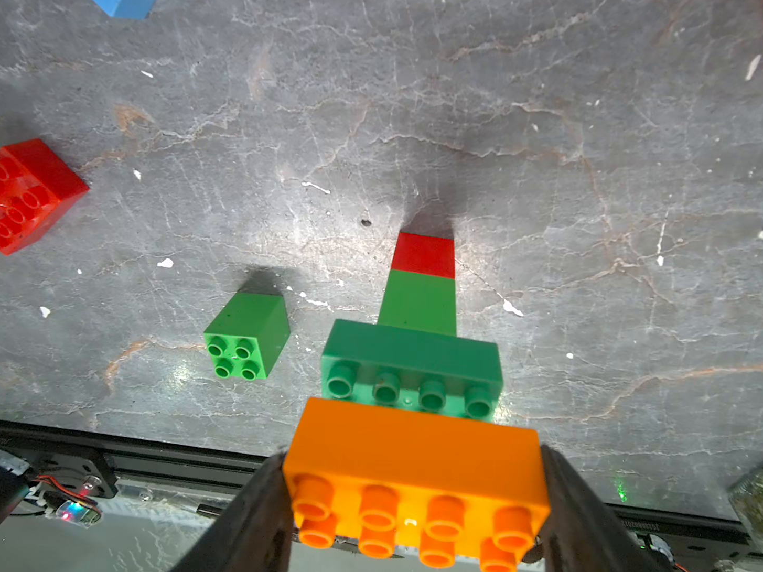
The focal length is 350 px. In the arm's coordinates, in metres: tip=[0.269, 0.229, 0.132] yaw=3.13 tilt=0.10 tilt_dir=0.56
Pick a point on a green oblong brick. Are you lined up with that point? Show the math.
Green oblong brick: pixel (412, 352)
Where the gripper would land: (417, 471)
Error right in the picture ~ -0.005 m
Error up in the picture ~ 0.006 m
Picture right, in the arm's axes = (cos(yaw), sin(yaw)) = (cos(3.13), sin(3.13)) = (-1.000, 0.012)
Picture up, in the arm's axes = (-sin(yaw), cos(yaw)) = (-0.012, -1.000)
Move = error right * picture right + error up * picture up = -0.005 * (-1.000, 0.012) + 0.006 * (-0.012, -1.000) = (0.005, -0.006) m
Target = tip + move = (0.269, 0.229) + (0.005, -0.006) = (0.274, 0.223) m
Distance to move = sqrt(0.005**2 + (-0.006)**2) = 0.008 m
Lined up (within 0.02 m)? 0.008 < 0.02, so yes
